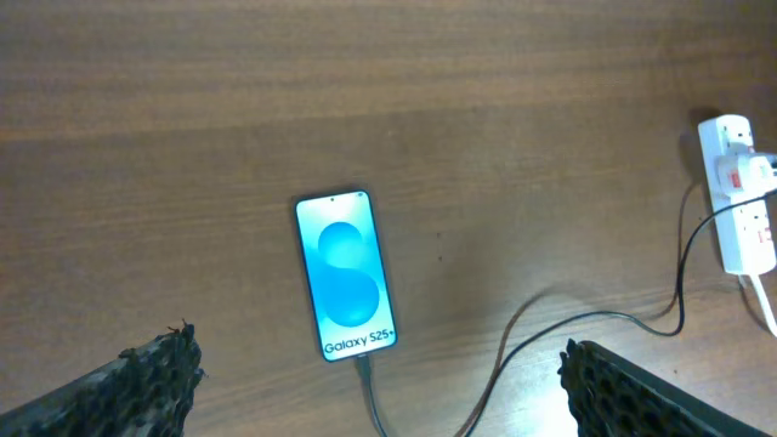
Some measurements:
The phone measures 7 cm across.
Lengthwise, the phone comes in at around 16 cm.
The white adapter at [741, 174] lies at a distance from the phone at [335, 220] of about 48 cm.
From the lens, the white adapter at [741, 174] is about 47 cm away.
